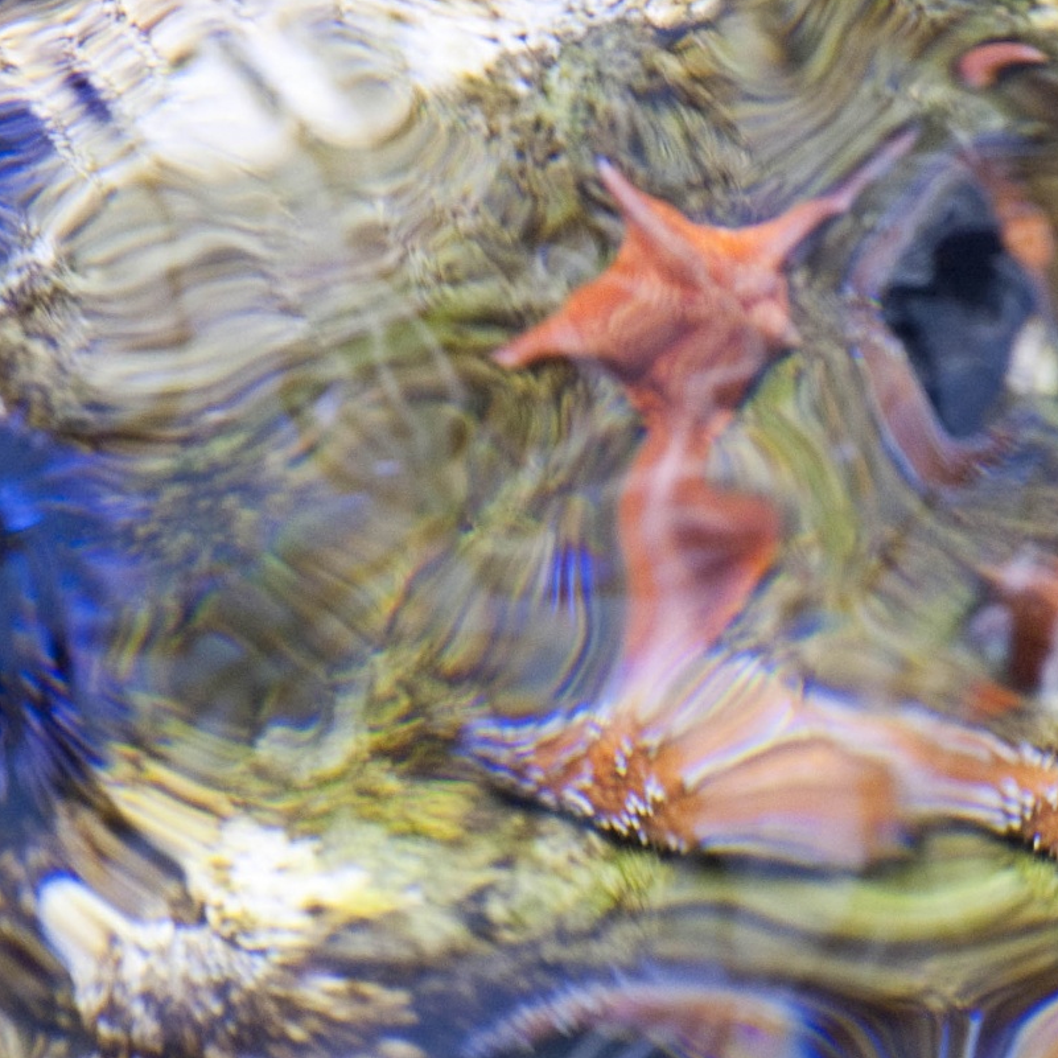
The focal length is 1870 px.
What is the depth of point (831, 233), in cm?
41.1
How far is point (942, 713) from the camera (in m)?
0.39
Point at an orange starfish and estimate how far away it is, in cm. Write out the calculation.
Position in the image: (687, 399)
Endpoints: (659, 682), (698, 222)
Size in the image = sqrt((698 - 659)^2 + (682 - 222)^2) = 462 px
True size: about 10.0 cm
Distance from the camera = focal length * true size / size in the image = 1870 * 10.0 / 462 = 40.5 cm
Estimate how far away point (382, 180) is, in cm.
41.6
